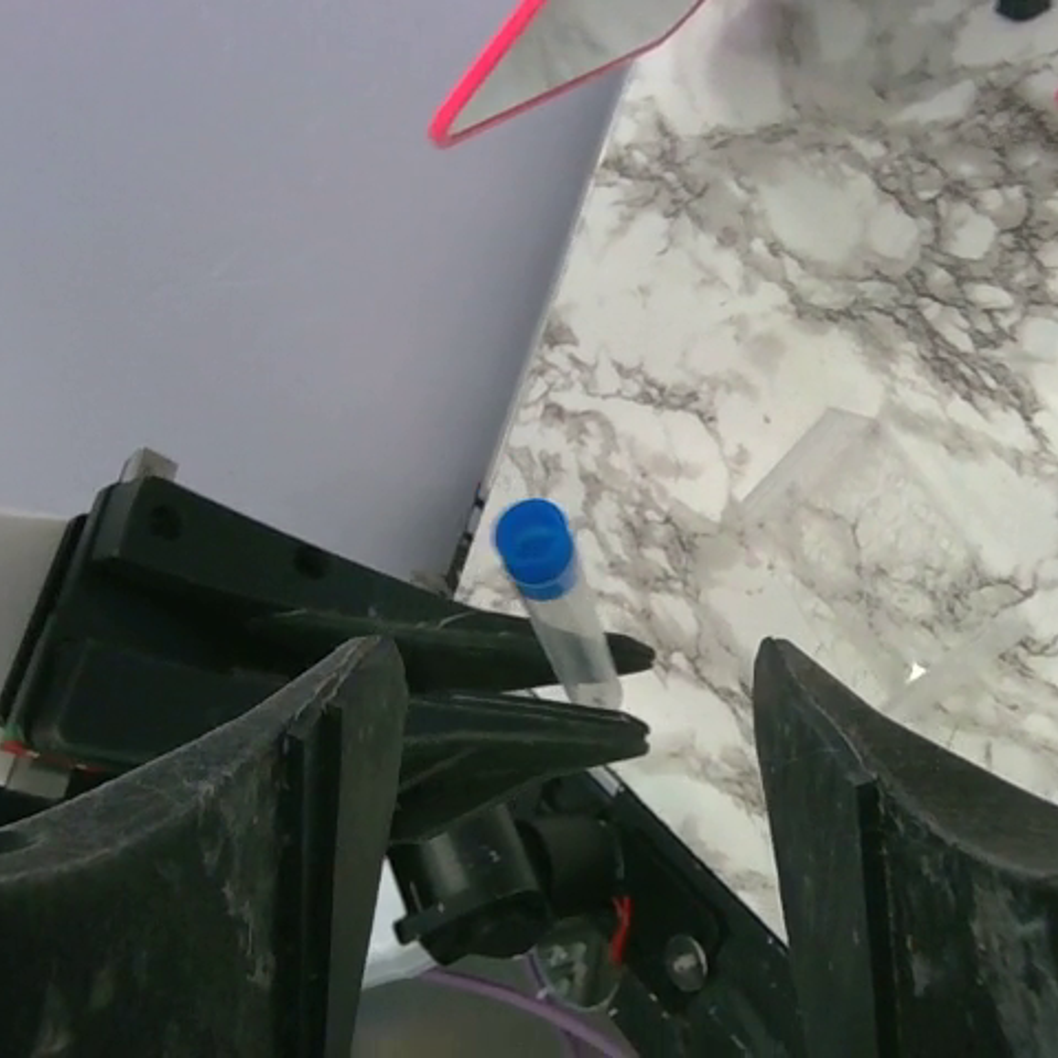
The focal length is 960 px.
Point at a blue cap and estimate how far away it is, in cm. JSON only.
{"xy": [530, 530], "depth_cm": 15.9}
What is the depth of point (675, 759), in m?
0.561
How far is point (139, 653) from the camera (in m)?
0.194
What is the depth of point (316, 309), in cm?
63.8
